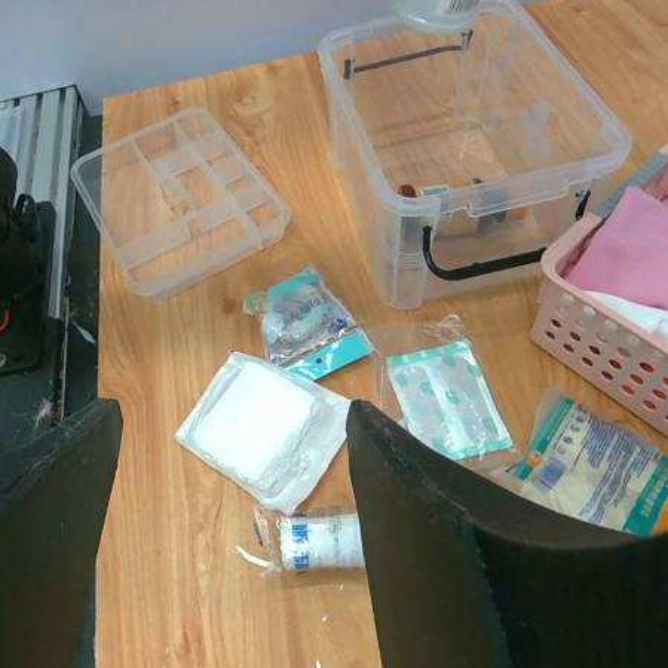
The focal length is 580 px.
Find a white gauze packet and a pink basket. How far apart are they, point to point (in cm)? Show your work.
White gauze packet: pixel (266, 425), depth ≈ 41.2 cm
Pink basket: pixel (625, 361), depth ≈ 35.9 cm
Offset in the image plane ≈ 23.0 cm
Depth offset = 41.2 - 35.9 = 5.3 cm
Straight-line distance = sqrt(offset in the image plane^2 + depth offset^2) = sqrt(23.0^2 + 5.3^2) = 23.6 cm
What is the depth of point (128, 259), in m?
0.537
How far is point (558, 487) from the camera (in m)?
0.343
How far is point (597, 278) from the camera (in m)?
0.370
